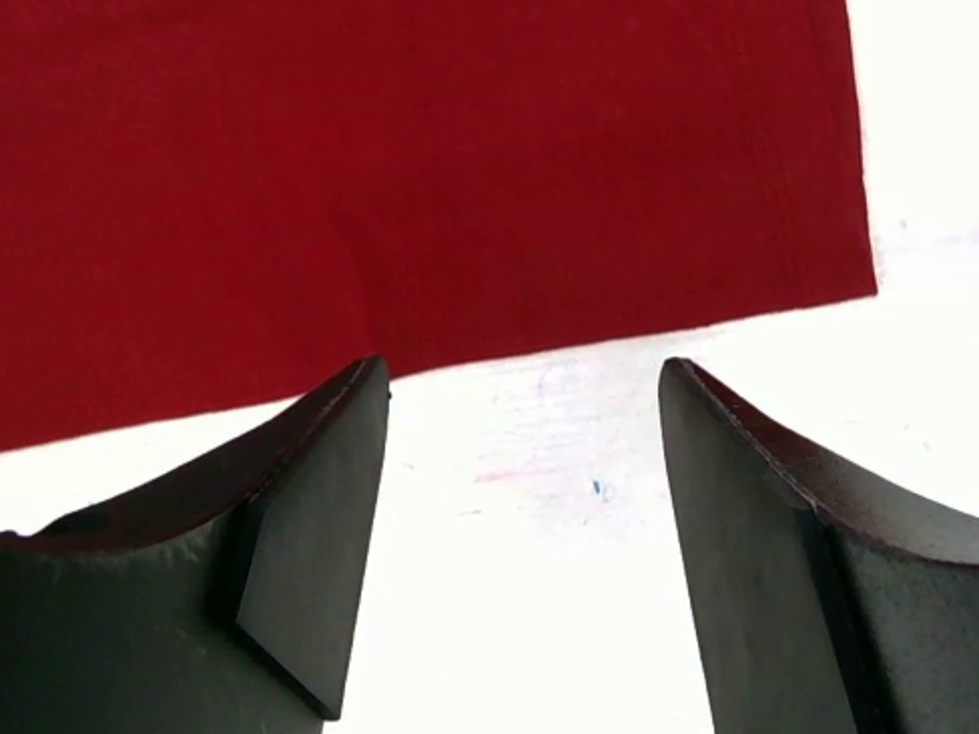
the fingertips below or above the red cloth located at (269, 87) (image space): Below.
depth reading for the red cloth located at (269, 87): 23.5 centimeters.
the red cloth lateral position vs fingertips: 7.6 centimeters left.
